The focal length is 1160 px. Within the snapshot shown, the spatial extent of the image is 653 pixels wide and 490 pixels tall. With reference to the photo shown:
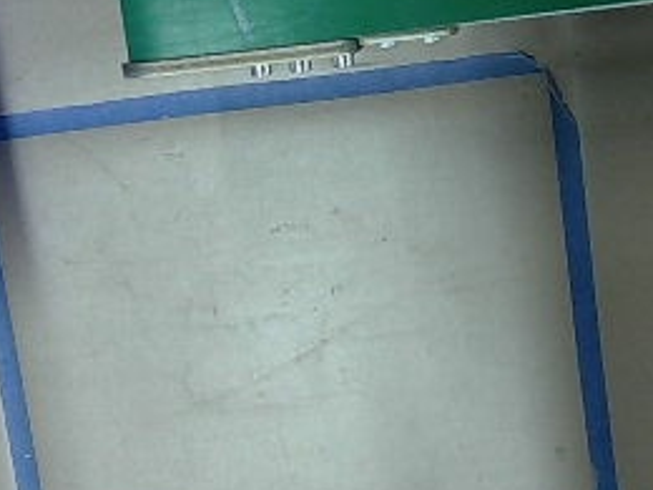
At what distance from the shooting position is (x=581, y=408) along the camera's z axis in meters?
0.48

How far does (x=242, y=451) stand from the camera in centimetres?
50.4

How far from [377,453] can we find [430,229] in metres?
0.10

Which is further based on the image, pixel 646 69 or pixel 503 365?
pixel 503 365

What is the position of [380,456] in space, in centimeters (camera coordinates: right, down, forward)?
(2.3, 8.7, 49.7)

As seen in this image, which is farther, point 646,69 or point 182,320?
point 182,320

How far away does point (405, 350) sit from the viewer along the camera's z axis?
48.5 centimetres

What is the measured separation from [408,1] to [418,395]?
179mm

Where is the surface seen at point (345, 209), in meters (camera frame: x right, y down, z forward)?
(0.008, -0.014, 0.475)

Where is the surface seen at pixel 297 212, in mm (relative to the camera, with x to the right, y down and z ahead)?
(-11, -13, 477)

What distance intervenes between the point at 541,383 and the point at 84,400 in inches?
7.46

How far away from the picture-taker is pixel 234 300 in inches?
19.26

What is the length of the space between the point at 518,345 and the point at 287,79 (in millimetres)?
144

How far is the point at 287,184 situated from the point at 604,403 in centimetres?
15.8

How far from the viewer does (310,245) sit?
1.575ft

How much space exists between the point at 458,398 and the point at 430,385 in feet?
0.04

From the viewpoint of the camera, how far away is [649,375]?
1.560ft

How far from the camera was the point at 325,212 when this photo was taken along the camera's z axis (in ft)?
1.56

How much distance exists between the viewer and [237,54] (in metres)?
0.40

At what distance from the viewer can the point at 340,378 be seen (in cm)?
49.2
